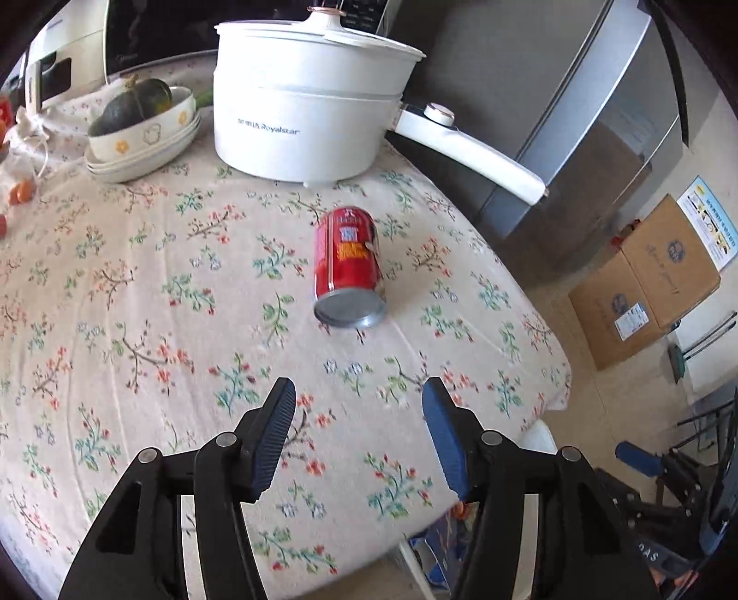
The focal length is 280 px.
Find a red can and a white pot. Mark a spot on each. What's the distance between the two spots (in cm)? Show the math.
Red can: pixel (348, 267), depth: about 18.4 cm
White pot: pixel (309, 99), depth: about 19.2 cm
Gap across the image: about 15.9 cm
Depth gap = 19.2 - 18.4 = 0.8 cm
Total distance = sqrt(gap across the image^2 + depth gap^2) = sqrt(15.9^2 + 0.8^2) = 15.9 cm
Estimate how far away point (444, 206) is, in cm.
34.5
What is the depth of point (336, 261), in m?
0.19
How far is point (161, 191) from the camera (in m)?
0.23
